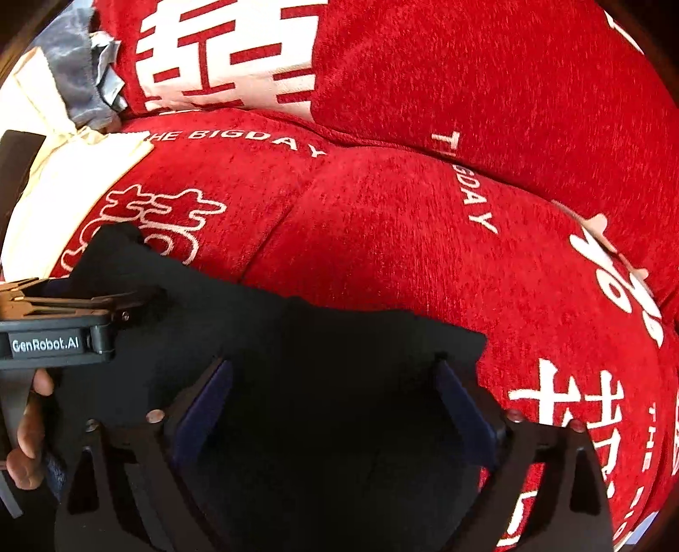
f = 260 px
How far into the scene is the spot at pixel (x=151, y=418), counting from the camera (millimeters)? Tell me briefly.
63 mm.

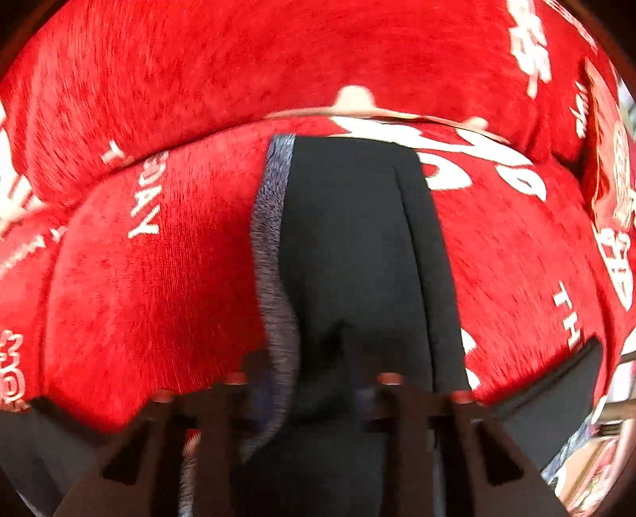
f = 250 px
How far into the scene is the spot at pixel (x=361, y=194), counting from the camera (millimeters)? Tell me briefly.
172 mm.

